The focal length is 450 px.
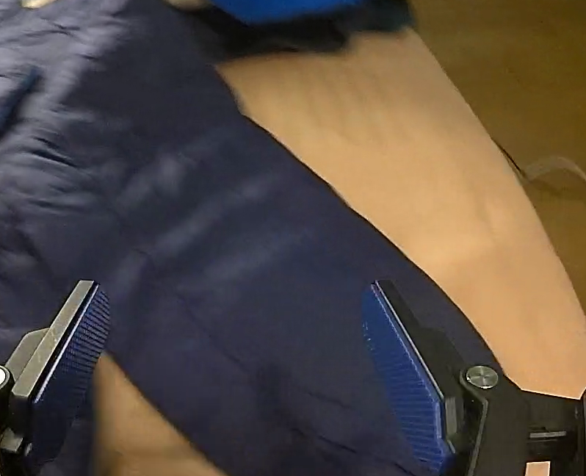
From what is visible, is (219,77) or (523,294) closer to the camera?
(523,294)

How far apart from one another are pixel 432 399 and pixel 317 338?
17.6cm

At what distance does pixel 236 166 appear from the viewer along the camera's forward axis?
31.8 centimetres

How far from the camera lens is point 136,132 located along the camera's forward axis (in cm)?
31.6

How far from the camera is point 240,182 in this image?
1.016 ft

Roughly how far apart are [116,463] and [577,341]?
0.294 metres

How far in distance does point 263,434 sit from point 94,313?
15.2 centimetres

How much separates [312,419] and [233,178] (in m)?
0.171

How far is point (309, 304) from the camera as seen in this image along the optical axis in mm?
263

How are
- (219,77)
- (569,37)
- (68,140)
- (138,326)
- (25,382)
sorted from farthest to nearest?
(569,37), (219,77), (68,140), (138,326), (25,382)

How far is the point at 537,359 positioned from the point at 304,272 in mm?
163

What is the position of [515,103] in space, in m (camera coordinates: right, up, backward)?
(0.490, 0.267, -0.863)

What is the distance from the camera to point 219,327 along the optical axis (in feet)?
0.827

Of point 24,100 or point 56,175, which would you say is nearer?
point 56,175

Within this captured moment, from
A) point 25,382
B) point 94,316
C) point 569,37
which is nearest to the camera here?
point 25,382

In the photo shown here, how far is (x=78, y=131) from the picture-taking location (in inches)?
11.93

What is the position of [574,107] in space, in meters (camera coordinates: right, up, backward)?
(0.660, 0.266, -0.866)

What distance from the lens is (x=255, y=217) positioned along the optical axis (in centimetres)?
29.4

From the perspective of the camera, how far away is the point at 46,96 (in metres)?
0.335

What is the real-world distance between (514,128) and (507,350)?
70.1 cm

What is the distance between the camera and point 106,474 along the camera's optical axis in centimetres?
21.2

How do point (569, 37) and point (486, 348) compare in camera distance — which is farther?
point (569, 37)

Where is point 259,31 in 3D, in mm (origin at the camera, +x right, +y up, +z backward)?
(-28, 191, -389)
